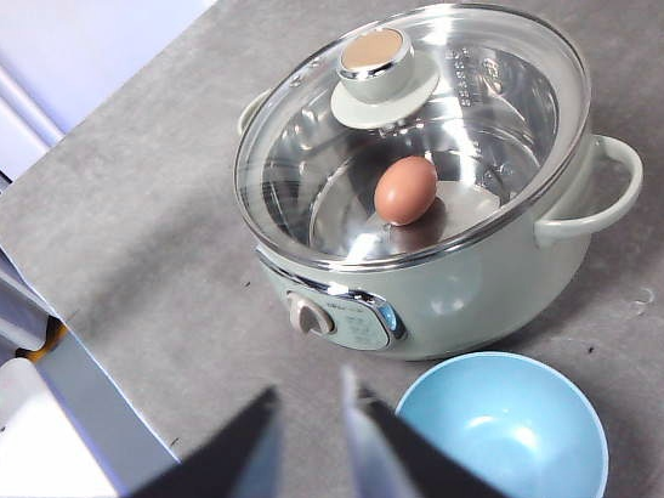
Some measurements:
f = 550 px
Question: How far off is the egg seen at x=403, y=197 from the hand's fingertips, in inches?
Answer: ~11.5 in

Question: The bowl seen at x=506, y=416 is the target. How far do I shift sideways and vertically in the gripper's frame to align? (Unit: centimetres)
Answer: right 12.5 cm, then down 13.6 cm

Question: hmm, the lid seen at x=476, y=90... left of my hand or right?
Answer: right

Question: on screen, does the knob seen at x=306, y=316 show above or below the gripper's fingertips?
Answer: above

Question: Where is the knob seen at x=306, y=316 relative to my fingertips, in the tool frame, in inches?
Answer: left 0.3 in, then down 3.1 in, then forward 8.7 in

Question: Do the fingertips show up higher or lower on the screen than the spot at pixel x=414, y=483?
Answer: higher

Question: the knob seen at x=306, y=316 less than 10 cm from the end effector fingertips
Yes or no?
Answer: no

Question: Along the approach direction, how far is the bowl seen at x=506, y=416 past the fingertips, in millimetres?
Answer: ~192 mm

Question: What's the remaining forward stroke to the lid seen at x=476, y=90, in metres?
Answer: ~0.329 m

